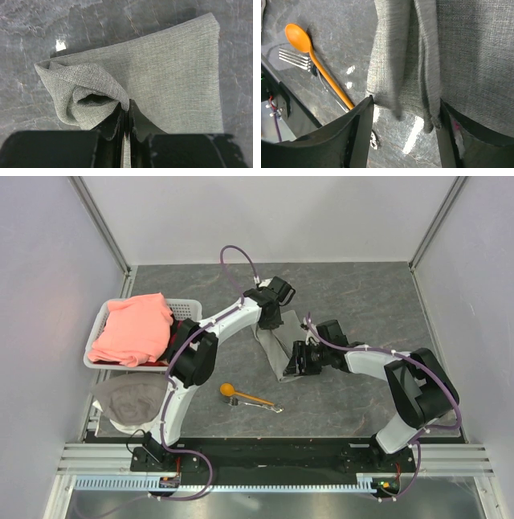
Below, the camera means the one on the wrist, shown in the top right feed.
Looking down from my wrist, is the orange spoon at x=297, y=39 off to my left?
=> yes
Does the metal fork at x=294, y=60 lie on the left-hand or right-hand side of the gripper?
=> left
How far forward along the tool axis does the napkin at x=484, y=32 sit relative to the gripper's fingertips? (Unit: cm) Leave out the unit.
=> 1.6
